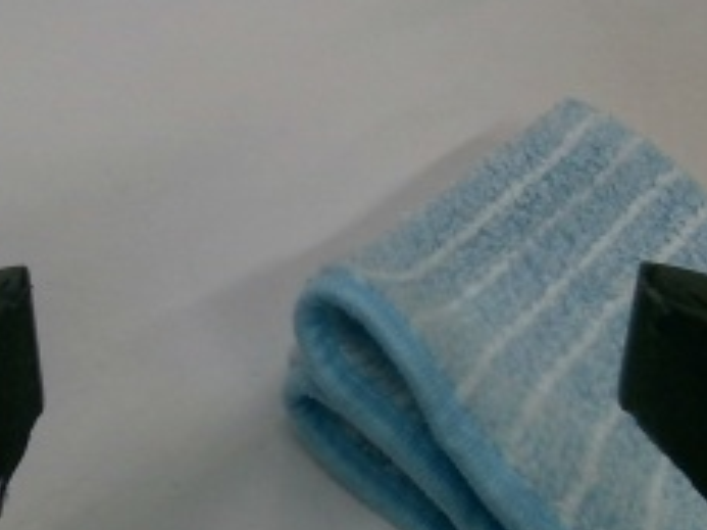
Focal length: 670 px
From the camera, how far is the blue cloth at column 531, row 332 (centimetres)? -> 16 centimetres.
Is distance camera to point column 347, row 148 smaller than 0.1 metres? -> No.
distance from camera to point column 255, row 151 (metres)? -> 0.21 metres.
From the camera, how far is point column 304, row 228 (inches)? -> 8 inches.
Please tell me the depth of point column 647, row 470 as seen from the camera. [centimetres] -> 15 centimetres.
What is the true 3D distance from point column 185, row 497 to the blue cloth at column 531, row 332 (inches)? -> 3 inches.
